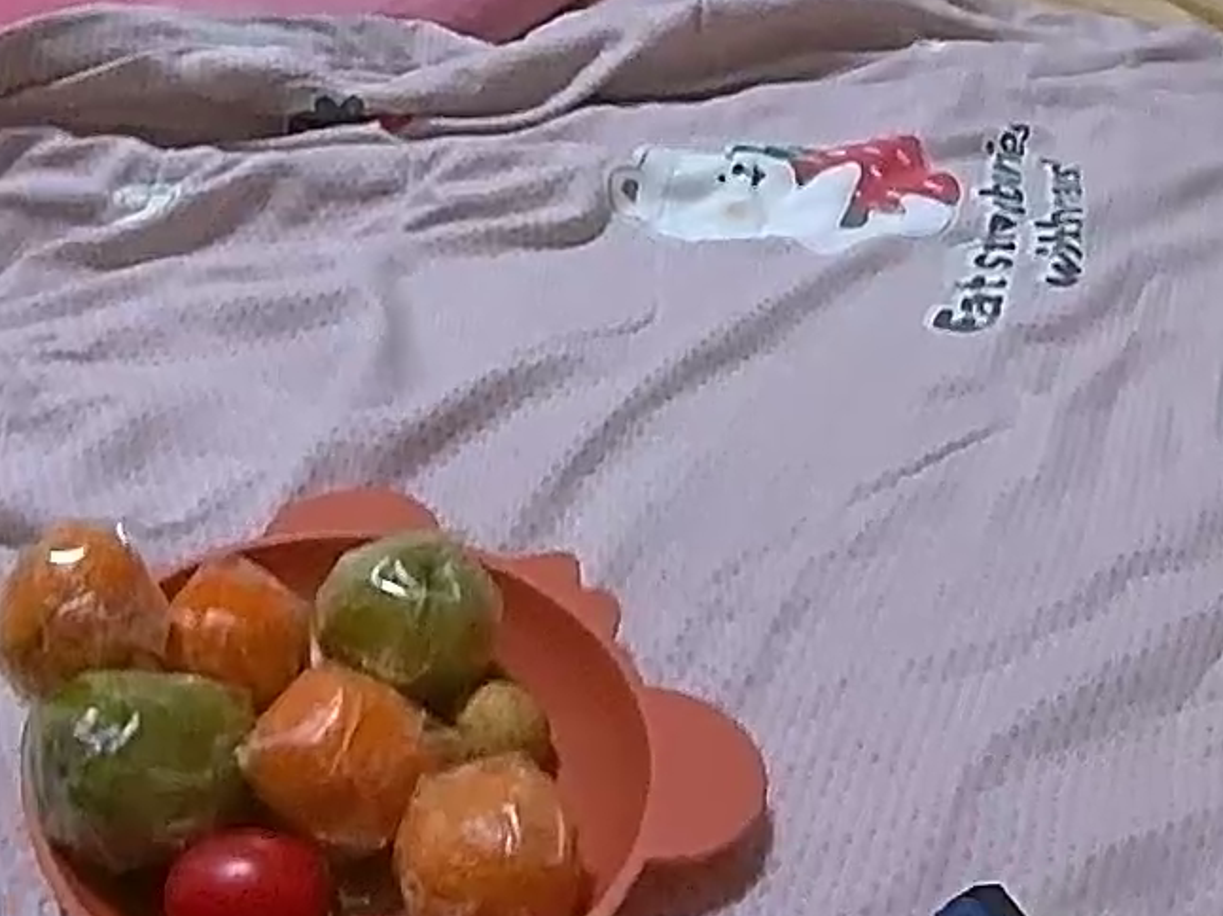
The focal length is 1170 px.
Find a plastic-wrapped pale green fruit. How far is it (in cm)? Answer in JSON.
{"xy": [131, 759], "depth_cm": 22.5}
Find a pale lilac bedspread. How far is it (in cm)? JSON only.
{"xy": [1161, 502], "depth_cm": 29.3}
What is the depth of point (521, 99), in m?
0.554
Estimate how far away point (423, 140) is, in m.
0.537
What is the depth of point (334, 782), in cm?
23.0
